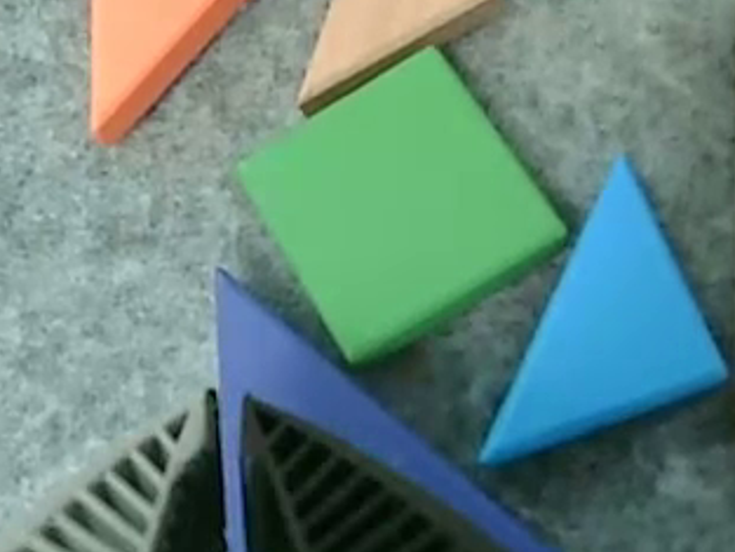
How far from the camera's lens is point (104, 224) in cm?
16.4

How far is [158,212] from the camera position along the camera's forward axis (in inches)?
6.45

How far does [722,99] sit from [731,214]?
1.8cm

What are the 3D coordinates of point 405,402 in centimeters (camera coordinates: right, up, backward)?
(0.5, -1.8, -15.6)

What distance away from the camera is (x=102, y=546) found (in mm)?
96

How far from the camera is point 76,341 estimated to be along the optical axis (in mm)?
161

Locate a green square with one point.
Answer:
(402, 200)

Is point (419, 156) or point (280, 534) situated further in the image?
point (419, 156)

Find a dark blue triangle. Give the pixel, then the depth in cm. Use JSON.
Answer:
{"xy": [320, 391], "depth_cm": 13.8}

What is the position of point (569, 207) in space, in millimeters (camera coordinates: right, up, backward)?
(30, 10, -161)

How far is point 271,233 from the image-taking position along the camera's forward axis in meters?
0.162

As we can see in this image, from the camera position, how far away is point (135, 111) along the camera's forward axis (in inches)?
6.41

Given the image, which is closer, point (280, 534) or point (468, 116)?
point (280, 534)

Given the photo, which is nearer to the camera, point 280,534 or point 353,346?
point 280,534

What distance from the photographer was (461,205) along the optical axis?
148 mm

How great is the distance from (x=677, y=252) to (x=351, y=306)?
0.048 metres

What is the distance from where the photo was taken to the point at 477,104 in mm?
150

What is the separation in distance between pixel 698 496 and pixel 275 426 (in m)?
0.063

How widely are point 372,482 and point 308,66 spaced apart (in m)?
0.081
